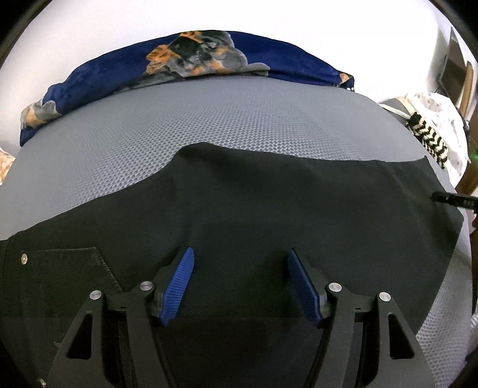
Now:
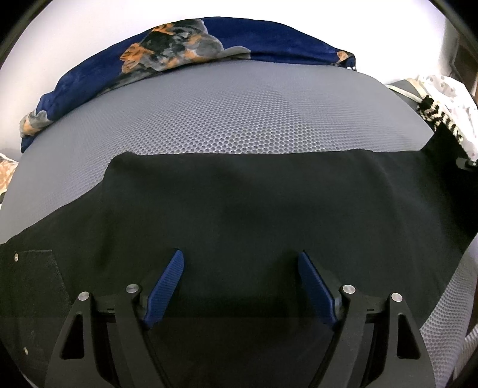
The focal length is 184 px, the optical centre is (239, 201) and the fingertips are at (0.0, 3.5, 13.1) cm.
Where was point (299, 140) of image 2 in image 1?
[316, 151]
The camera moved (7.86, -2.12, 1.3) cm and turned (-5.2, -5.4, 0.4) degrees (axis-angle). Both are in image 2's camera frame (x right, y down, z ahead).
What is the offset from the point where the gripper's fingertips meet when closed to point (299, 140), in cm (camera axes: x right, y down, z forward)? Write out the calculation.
Match in image 1: (316, 151)
Lens distortion: too large to triangulate
Depth ≈ 18.5 cm
Right of the camera ≈ 6.4 cm
Down from the camera ≈ -6.6 cm
From the fingertips = (right, down, depth) - fingertips = (6.4, -6.6, 18.5) - (0.0, 3.5, 13.1) = (6.4, -10.1, 5.4) cm
Between the fingers? no
